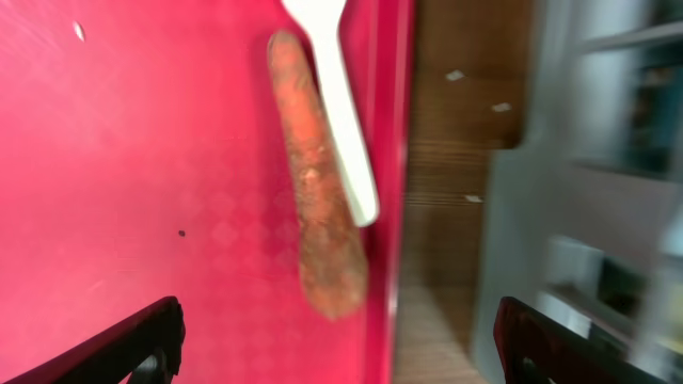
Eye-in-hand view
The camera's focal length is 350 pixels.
Distance from the claw tips to the red tray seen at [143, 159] is estimated at 138 mm.
The approach depth from the fingertips to the orange carrot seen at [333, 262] is about 64 mm.
In the left-right direction, the orange carrot is displaced from the claw by 4 mm to the left.
